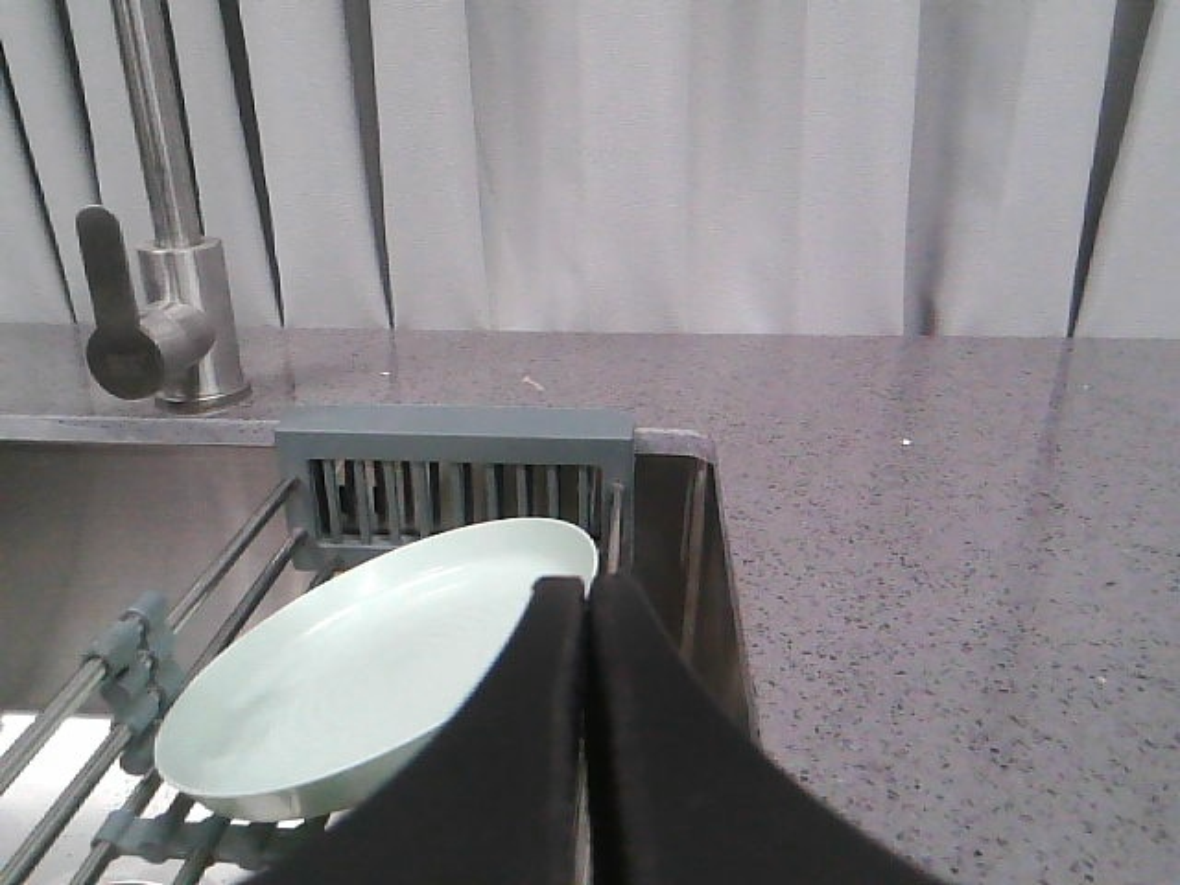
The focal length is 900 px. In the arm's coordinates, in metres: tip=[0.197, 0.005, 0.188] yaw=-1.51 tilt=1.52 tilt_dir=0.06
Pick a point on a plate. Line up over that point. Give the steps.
Plate: at (325, 699)
Going straight down, the gripper lands: below the image
Gap right in the image ≈ -0.110 m
Gap up in the image ≈ 0.201 m
Image right, in the arm's axes = (cos(yaw), sin(yaw)) = (cos(-1.51), sin(-1.51)) = (0.061, -0.998)
Image up, in the arm's axes = (-sin(yaw), cos(yaw)) = (0.998, 0.061)
Move = gap right × image right + gap up × image up = -0.110 × (0.061, -0.998) + 0.201 × (0.998, 0.061) = (0.194, 0.122) m
Goal = tip + move = (0.197, 0.005) + (0.194, 0.122) = (0.391, 0.127) m
Length of the move = √(0.194² + 0.122²) = 0.229 m
Lined up before moving (within 0.02 m)? 0.229 ≥ 0.02, so no
